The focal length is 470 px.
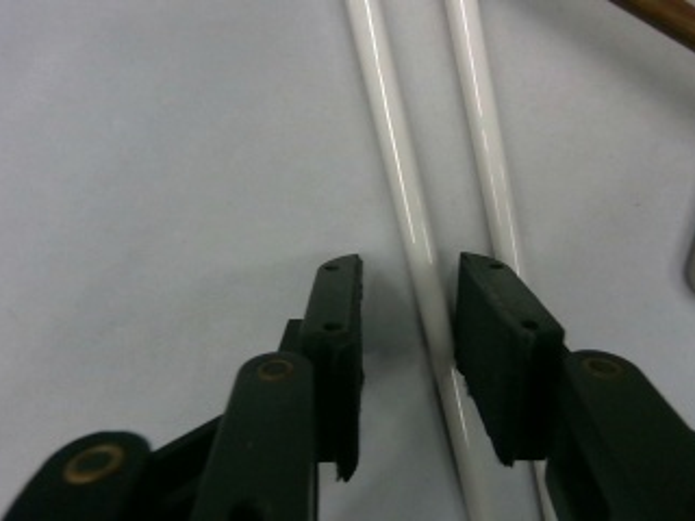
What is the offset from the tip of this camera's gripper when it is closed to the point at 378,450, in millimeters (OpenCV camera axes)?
(-8, 39, 1)

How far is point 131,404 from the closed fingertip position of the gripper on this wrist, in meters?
0.072

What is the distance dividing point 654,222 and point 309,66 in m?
0.088

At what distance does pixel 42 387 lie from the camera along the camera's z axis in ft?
0.377

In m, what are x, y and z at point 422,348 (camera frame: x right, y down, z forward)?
(0.018, 0.021, 0.112)

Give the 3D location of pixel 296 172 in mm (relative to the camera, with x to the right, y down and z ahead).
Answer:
(-12, -20, 109)

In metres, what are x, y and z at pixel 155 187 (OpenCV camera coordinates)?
(-0.044, -0.017, 0.110)

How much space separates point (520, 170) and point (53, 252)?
11.0 centimetres

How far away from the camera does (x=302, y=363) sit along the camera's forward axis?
68 mm

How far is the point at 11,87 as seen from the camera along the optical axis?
0.109m

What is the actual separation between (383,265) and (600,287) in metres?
0.052

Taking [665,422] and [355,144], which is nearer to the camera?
[665,422]

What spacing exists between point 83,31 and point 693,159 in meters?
0.143

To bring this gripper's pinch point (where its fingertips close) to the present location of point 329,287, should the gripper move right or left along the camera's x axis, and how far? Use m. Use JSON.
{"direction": "left", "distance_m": 0.019}

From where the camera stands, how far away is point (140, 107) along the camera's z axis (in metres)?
0.109

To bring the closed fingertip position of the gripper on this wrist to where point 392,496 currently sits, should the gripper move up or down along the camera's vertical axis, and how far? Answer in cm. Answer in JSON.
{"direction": "down", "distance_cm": 5.0}

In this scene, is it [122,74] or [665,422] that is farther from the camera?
[122,74]

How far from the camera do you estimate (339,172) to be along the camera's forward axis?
0.357 feet

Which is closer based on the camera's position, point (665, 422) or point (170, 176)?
point (665, 422)

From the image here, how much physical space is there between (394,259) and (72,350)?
7.9 cm

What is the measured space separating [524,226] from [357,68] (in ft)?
0.174

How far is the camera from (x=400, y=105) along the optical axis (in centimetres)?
10.7

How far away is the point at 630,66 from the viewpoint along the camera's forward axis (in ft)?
0.341

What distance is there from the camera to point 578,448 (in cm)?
6.0

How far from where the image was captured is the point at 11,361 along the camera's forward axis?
0.114 metres
